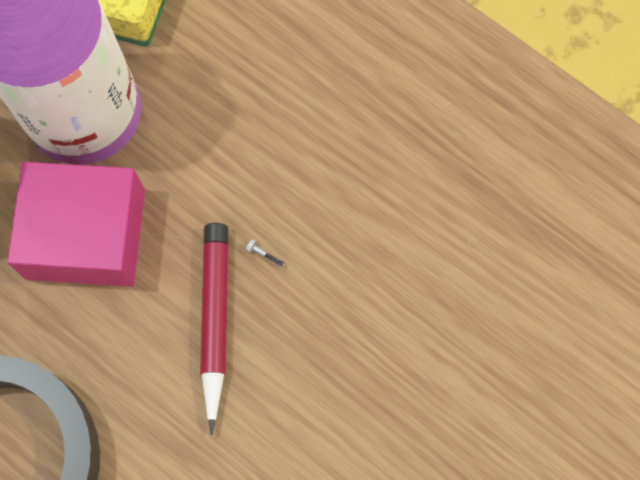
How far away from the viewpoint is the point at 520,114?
0.666 meters

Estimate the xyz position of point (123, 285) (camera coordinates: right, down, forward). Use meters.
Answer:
(-0.103, 0.024, 0.644)

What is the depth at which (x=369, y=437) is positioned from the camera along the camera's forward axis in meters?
0.621

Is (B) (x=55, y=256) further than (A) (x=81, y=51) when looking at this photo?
Yes

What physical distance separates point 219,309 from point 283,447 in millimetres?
77

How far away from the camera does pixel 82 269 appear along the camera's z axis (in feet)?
2.022

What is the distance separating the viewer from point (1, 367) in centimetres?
61.2

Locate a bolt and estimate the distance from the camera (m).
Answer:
(263, 253), 0.644 m

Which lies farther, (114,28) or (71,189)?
(114,28)

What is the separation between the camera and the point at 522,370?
62.8cm

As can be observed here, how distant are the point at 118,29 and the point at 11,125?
0.079 m

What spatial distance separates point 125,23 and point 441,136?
181 millimetres

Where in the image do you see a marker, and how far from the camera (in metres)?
(214,315), 0.628 metres

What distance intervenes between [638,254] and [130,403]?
27.5 cm

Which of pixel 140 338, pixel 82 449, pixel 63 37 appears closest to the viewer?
pixel 63 37

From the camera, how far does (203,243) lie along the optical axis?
2.113 ft

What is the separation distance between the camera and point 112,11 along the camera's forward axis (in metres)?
0.654

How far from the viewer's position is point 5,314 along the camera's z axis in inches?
25.37

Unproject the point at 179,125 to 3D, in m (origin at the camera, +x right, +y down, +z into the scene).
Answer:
(-0.077, -0.063, 0.670)
